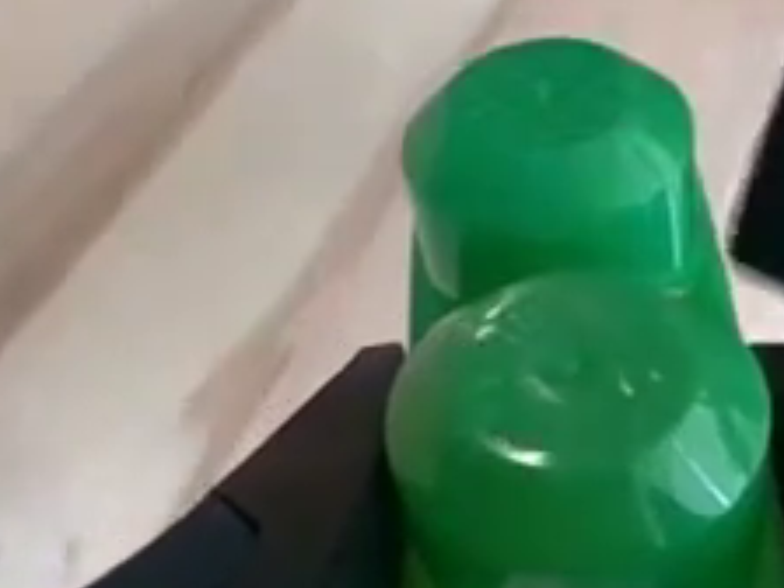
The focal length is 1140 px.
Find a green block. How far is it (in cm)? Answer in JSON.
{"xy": [561, 404], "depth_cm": 7.7}
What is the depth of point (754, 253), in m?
0.13
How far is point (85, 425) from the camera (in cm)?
21.4
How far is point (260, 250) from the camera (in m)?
0.25
